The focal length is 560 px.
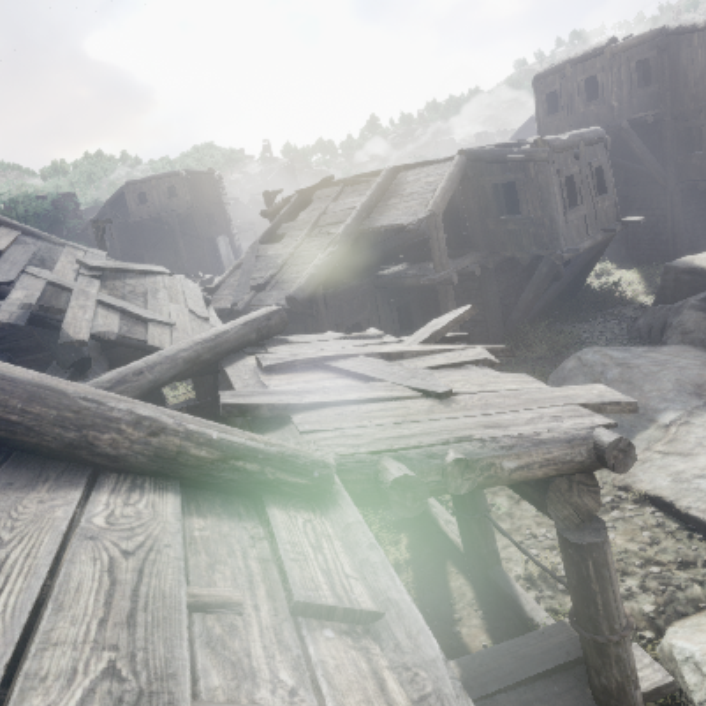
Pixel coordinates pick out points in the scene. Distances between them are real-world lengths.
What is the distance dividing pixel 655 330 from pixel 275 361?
40.0ft

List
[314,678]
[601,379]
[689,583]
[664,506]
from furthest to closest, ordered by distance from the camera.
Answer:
[601,379] > [664,506] > [689,583] > [314,678]

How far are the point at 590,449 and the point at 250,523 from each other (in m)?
2.96

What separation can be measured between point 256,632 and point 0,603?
2.99 ft

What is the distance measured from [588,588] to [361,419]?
237 centimetres

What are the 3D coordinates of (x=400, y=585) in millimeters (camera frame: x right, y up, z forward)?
(215, -1082, 2751)

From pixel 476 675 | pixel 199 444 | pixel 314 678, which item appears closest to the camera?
pixel 314 678

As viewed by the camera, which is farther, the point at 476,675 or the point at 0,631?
the point at 476,675

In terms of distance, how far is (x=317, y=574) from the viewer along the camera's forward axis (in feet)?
8.83

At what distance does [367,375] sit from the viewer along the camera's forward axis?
6047 mm

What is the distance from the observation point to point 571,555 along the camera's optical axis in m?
5.01

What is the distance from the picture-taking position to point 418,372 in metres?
5.99

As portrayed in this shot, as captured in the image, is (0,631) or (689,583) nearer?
(0,631)

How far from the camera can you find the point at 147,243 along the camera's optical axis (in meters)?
45.3

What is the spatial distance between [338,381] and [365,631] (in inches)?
147

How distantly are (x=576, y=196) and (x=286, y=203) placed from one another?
1058cm

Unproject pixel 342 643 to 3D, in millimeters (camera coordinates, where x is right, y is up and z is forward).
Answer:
(-50, -1164, 2366)

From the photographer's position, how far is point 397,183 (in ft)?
55.8

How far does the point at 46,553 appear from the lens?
206 centimetres

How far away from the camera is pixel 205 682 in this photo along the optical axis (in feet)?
6.17

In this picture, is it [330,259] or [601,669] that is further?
[330,259]

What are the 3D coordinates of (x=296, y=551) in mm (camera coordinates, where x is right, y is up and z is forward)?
(-285, -967, 2833)

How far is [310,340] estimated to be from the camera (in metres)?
8.17
